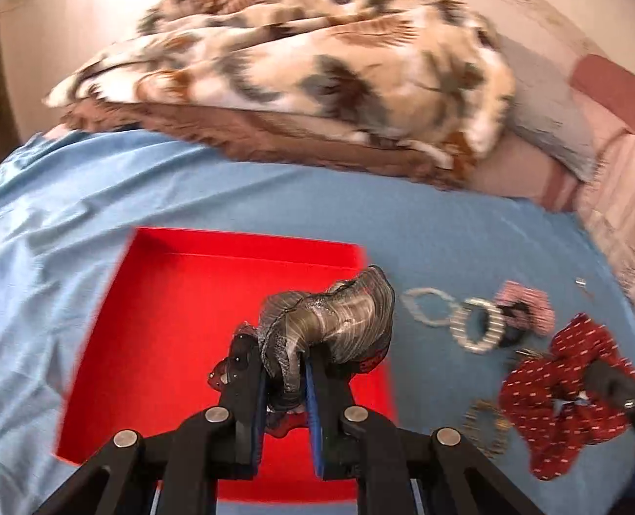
Estimate the distance between the camera and the grey striped scrunchie at [333, 327]. Measure in centimetres. No need to be exact.

That's 11 centimeters.

How far is the red tray at [172, 322] from where the picture was taken? Measure in centimetres. No need to be exact.

Close to 24 centimeters.

Quick sanity check: the surface at [444, 117] more than 70 centimeters out from the camera? Answer yes or no.

No

